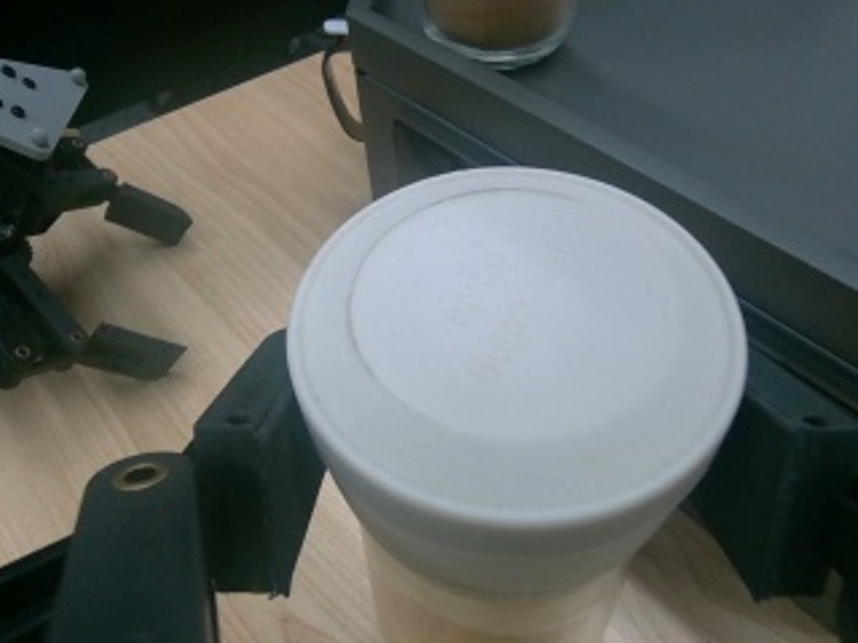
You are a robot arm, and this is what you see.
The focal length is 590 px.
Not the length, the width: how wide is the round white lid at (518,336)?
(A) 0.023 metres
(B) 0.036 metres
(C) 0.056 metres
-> (C)
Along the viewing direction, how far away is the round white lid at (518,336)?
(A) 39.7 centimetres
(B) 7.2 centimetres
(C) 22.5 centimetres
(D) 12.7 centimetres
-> (B)
